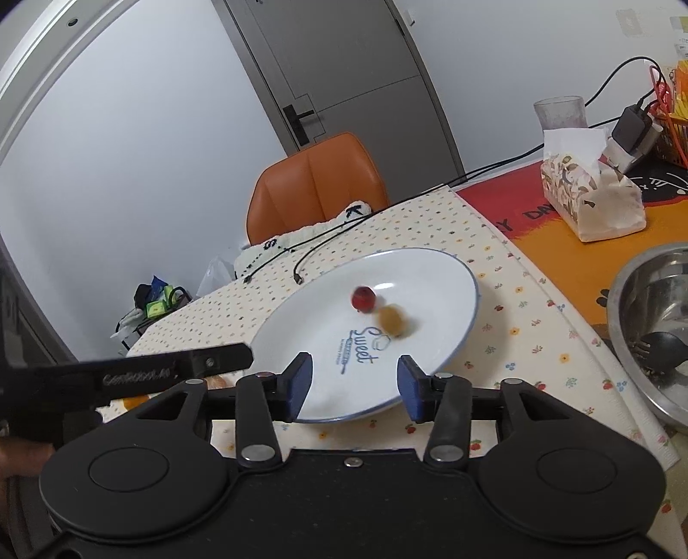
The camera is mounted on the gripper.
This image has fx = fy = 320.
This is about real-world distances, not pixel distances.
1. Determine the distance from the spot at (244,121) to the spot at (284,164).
84.4 cm
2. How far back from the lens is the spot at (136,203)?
165.7 cm
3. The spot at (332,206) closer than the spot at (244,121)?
yes
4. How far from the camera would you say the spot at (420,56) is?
141.3 cm
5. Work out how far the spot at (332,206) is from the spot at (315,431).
80.3 cm
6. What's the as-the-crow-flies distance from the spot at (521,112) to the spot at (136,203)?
210.4 cm
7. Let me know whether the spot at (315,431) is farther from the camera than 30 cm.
no
